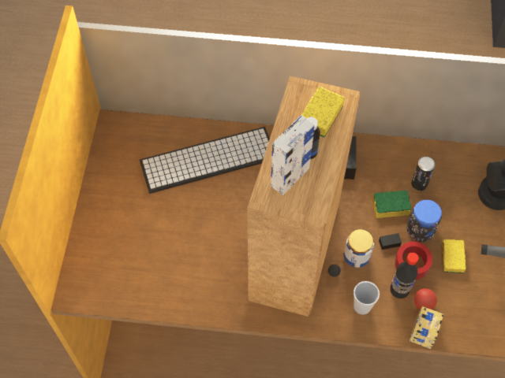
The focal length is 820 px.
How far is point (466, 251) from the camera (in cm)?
254.0
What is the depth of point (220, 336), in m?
3.303
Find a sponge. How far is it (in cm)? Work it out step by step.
Location: (391, 204)
Edges: (373, 205), (410, 202)
Span in pixels = sqrt((410 - 373)^2 + (205 - 202)^2) = 37 px
True span: about 11.5 cm
Distance from the camera = focal length * true span / span in pixels = 820 * 11.5 / 37 = 254.9 cm
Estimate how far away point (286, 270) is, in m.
2.193
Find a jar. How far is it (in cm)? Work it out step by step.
Location: (424, 220)
Edges: (416, 239), (432, 200)
Span in pixels = sqrt((432 - 416)^2 + (239 - 200)^2) = 42 px
True span: about 13.4 cm
Distance from the camera = focal length * true span / span in pixels = 820 * 13.4 / 42 = 261.6 cm
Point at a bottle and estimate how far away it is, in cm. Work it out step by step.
Location: (405, 277)
Edges: (396, 271), (415, 279)
Span in pixels = sqrt((415 - 396)^2 + (279 - 271)^2) = 21 px
True span: about 5.8 cm
Distance from the camera = focal length * true span / span in pixels = 820 * 5.8 / 21 = 226.5 cm
